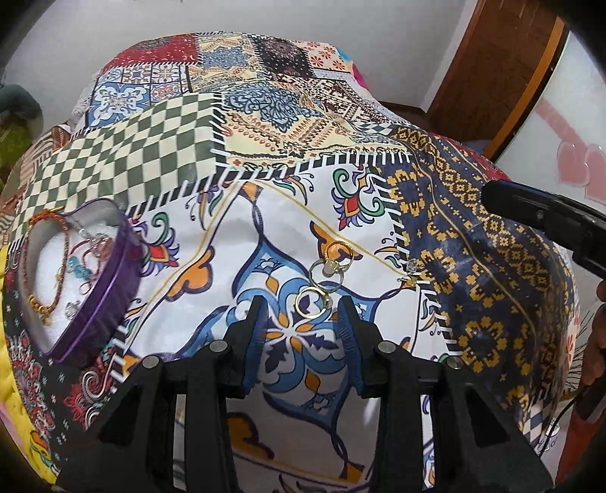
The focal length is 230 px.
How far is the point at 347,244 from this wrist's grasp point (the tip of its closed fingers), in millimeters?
51

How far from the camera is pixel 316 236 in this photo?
0.483 feet

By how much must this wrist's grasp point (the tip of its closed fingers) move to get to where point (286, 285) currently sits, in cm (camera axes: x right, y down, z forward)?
(-1.0, -1.1, 0.4)

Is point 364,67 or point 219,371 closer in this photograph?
point 219,371

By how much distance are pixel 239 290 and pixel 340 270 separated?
0.06m

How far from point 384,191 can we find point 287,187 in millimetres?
80

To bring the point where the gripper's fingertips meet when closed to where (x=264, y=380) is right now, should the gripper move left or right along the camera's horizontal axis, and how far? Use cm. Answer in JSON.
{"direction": "left", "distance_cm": 1.9}

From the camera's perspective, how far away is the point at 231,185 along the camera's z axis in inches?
5.30

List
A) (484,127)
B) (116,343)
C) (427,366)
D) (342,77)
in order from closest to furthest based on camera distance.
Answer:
(427,366), (116,343), (342,77), (484,127)

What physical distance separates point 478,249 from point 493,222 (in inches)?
1.25

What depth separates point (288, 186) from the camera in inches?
5.59

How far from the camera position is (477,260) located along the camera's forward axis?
15.7 cm

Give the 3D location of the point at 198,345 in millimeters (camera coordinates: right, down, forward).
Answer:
(-53, 50, 100)

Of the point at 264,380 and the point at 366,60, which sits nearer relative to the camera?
the point at 264,380

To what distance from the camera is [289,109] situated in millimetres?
210

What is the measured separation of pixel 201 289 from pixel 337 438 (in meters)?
0.11

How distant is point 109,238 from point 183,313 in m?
0.06

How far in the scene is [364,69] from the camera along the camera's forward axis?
51.16 inches

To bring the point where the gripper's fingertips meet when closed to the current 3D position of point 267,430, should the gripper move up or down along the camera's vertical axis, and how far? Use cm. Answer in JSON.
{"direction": "down", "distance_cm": 5.4}

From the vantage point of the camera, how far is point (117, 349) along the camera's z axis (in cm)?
8.7

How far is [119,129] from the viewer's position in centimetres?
14.6

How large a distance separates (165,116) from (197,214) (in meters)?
0.10

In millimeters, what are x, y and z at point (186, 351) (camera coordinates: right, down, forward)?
(-58, 53, 96)

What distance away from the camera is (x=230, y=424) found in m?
0.08

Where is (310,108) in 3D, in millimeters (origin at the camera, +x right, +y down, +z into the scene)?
(7, -171, 259)

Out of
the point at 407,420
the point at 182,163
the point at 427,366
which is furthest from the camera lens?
the point at 182,163

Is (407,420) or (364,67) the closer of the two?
(407,420)
